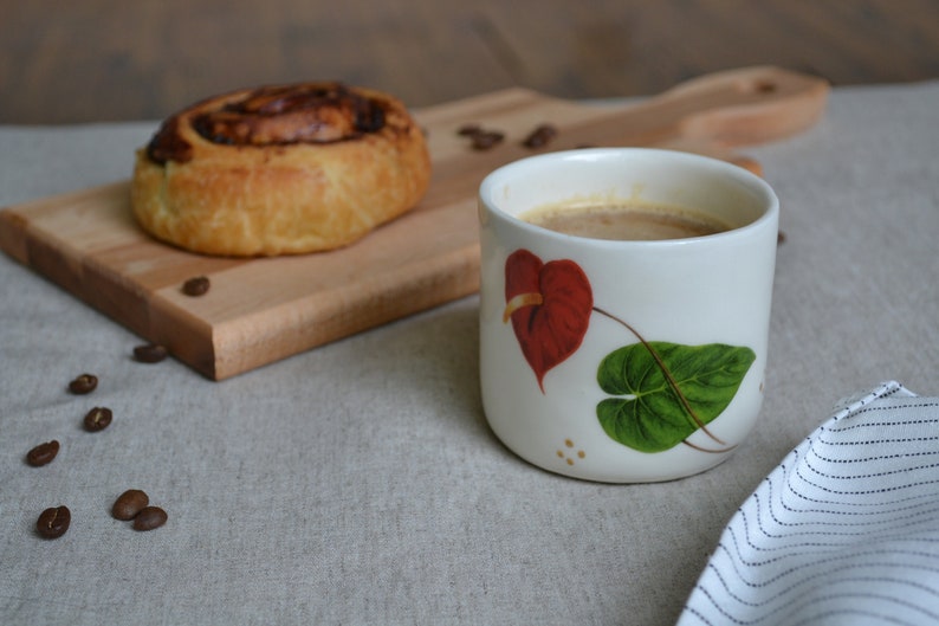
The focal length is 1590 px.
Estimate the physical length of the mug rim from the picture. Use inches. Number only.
3.2
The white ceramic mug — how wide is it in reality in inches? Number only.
2.9
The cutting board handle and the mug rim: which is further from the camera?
cutting board handle
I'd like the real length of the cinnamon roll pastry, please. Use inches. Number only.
3.9
